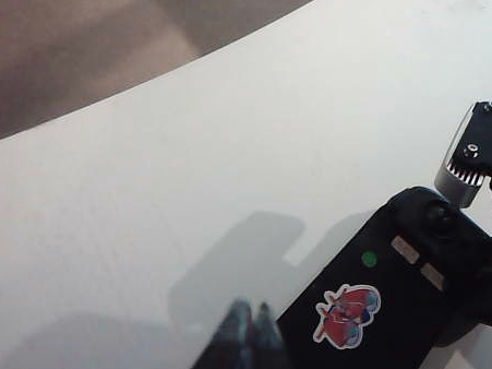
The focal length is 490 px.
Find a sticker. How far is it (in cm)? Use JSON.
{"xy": [349, 309], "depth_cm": 30.6}
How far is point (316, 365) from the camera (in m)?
0.283
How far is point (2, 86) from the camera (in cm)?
99.8
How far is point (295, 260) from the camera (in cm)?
34.3
